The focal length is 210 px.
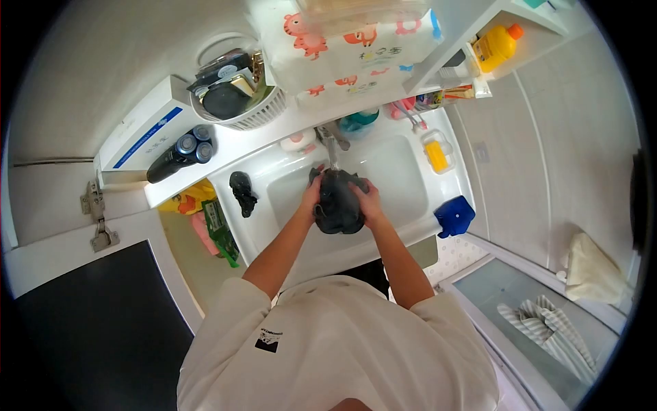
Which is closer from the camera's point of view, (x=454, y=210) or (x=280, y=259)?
(x=280, y=259)

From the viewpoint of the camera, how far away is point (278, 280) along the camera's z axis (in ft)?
1.448

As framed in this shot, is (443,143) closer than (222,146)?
No

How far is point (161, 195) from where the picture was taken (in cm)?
29.9

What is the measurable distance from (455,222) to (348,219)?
38.5 cm

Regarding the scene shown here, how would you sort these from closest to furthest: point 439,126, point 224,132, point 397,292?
point 224,132, point 397,292, point 439,126

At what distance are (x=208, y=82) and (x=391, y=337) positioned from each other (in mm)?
419

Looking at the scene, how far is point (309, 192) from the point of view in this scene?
0.563 metres

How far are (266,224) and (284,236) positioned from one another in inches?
7.82

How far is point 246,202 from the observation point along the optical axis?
61.8cm

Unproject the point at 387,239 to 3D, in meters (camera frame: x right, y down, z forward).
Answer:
(0.154, 0.092, 0.479)

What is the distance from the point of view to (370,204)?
0.526 metres

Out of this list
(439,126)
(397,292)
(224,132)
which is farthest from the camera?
(439,126)

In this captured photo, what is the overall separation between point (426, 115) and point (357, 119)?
13.15 inches

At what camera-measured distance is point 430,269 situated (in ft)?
4.876

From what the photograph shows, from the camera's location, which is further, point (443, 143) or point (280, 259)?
point (443, 143)

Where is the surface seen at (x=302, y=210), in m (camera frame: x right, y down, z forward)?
(-0.051, 0.025, 0.548)

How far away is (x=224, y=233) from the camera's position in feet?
2.415

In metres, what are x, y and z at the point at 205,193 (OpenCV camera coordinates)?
(-0.402, -0.025, 0.648)

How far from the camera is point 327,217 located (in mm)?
529

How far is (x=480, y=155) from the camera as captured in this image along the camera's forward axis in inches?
20.17

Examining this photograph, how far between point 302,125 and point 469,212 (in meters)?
0.629

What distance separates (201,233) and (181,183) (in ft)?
2.314
